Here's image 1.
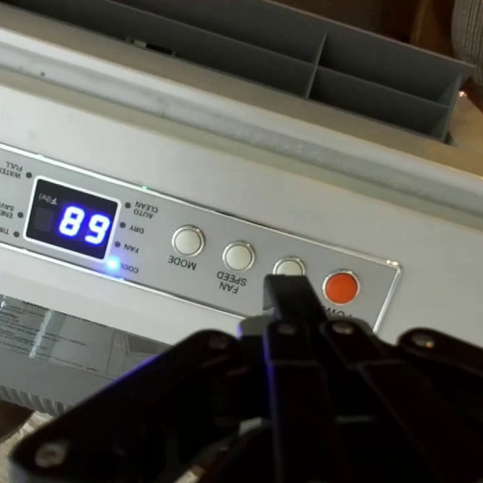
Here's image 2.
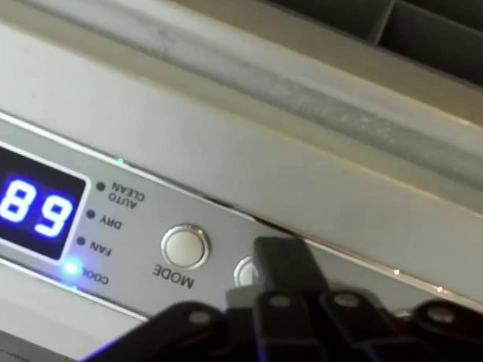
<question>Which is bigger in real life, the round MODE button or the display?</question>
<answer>The display.</answer>
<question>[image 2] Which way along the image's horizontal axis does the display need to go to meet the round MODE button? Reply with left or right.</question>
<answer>Right.</answer>
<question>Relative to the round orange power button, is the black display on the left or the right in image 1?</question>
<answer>Left.</answer>
